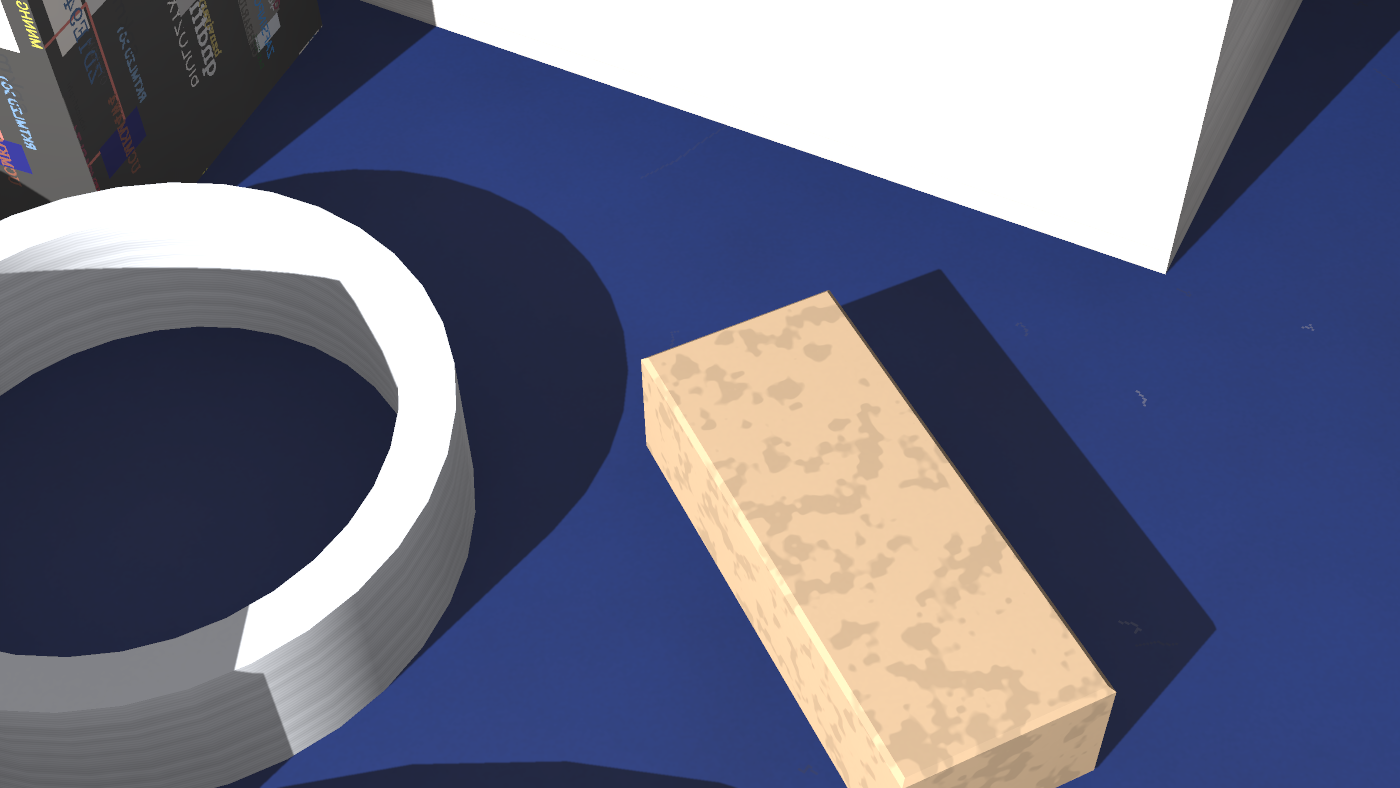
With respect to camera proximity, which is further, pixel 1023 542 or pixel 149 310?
pixel 149 310

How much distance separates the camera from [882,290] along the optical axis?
0.306 meters

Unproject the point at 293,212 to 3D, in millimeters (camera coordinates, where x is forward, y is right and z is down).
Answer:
(286, -61, -27)

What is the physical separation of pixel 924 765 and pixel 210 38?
0.565 ft

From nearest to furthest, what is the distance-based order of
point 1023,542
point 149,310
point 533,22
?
point 1023,542 < point 149,310 < point 533,22

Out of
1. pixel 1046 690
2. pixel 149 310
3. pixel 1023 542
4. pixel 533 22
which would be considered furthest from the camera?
pixel 533 22

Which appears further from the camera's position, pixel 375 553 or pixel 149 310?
pixel 149 310

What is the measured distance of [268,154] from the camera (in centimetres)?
32.9

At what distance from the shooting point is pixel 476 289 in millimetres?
308

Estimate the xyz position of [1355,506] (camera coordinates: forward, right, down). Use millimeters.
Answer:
(277, 95, 16)

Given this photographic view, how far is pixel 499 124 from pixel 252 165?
0.043 m

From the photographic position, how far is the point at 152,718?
0.774ft

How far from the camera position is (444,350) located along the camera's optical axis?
0.268 meters

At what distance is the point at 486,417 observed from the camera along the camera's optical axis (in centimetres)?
29.1

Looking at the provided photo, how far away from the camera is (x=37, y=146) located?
11.57 inches

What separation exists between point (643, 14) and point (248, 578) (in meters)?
0.116

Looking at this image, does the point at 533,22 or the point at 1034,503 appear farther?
the point at 533,22

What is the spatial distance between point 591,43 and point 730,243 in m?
0.048

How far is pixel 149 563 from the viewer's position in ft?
0.901

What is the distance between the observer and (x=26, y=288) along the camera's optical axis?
286mm

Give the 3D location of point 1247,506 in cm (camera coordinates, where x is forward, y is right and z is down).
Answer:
(27.8, 7.9, 1.6)

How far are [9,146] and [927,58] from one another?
14.3 centimetres

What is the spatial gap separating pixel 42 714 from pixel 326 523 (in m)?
0.057
